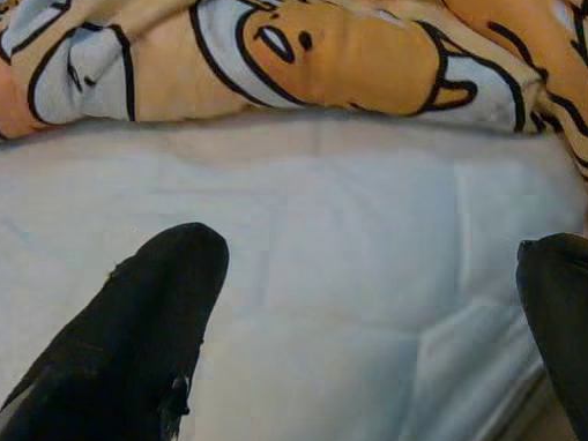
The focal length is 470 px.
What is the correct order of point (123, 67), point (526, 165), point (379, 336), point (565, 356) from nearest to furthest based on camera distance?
point (565, 356)
point (379, 336)
point (526, 165)
point (123, 67)

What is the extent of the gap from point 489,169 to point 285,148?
0.436ft

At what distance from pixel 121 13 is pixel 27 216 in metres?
0.156

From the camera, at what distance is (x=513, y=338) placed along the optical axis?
29.1cm

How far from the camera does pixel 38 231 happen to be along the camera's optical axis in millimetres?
329

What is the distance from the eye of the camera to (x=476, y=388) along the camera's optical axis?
0.925 ft

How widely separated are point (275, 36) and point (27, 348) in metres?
0.231

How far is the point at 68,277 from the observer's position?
0.299 metres

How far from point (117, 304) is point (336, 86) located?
24.8cm

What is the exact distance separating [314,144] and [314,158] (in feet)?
0.039

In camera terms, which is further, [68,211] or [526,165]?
[68,211]

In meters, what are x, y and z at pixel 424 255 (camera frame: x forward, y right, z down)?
(0.268, 0.075, 0.021)

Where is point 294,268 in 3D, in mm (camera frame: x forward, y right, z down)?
(269, 1, 27)

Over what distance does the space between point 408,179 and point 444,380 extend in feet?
0.395

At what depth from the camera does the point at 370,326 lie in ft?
0.832

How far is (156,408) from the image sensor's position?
0.072m

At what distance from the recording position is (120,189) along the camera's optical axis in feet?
1.096

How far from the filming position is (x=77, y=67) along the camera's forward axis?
0.332 m

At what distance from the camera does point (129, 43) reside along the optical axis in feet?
1.063

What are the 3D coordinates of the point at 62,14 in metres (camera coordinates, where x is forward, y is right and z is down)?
(0.337, -0.160, -0.143)

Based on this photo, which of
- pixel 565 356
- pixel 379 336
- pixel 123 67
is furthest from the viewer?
pixel 123 67
